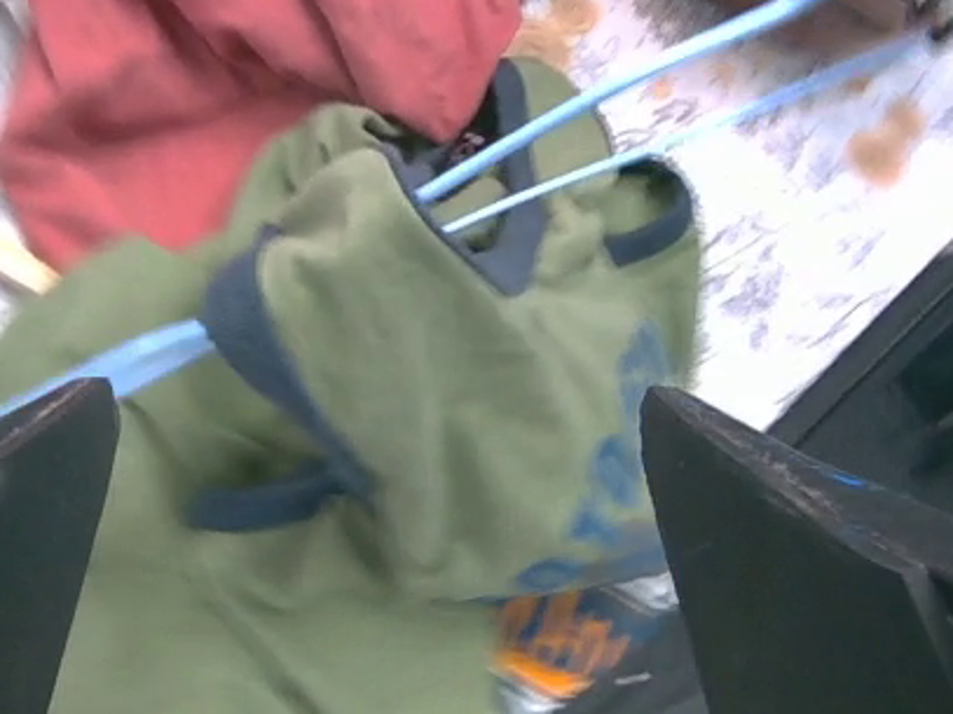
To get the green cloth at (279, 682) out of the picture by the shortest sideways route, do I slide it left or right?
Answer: Left
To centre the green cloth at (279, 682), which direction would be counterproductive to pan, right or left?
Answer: Right
